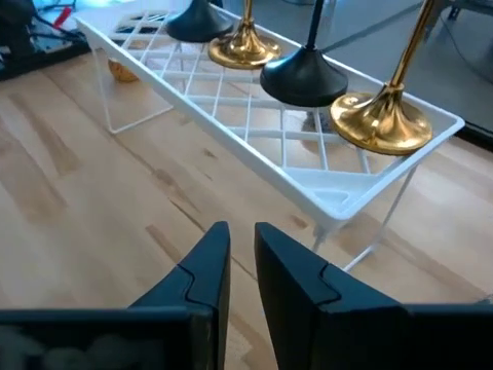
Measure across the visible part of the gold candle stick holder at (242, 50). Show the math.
Actual size ≈ 4.5 cm
Opposite edges: (212, 58), (256, 32)
Size in the image = √((256 - 212)² + (58 - 32)²) = 51 px
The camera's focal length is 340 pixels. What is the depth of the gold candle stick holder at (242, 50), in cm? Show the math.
Depth = focal length · actual size / size in the image = 340 · 4.5 / 51 = 30.0 cm
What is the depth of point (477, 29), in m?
2.86
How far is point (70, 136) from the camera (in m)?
0.45
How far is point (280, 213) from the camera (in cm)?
36.3
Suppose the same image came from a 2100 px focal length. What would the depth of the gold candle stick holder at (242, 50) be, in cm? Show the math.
Depth = focal length · actual size / size in the image = 2100 · 4.5 / 51 = 185.3 cm
